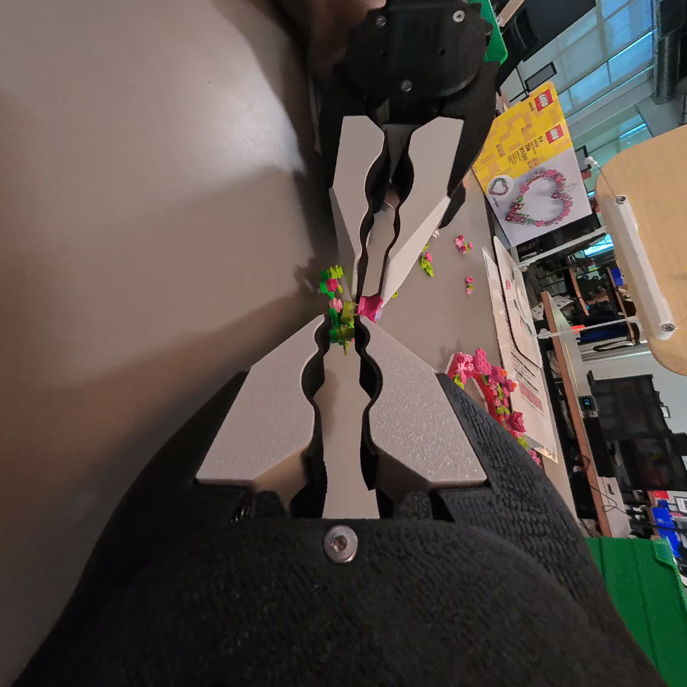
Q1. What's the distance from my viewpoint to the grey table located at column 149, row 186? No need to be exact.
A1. 11cm

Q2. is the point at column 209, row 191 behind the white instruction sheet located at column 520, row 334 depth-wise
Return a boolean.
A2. false

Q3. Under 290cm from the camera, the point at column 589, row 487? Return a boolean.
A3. true

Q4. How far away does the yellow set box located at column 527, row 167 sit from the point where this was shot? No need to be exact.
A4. 51cm

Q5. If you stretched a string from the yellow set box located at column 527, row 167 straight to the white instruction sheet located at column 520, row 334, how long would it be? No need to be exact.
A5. 30cm

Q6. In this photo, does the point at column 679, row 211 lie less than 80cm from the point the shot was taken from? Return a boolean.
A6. true

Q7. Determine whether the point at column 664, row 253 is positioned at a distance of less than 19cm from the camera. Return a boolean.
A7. false

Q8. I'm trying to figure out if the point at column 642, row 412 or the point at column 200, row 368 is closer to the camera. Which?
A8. the point at column 200, row 368

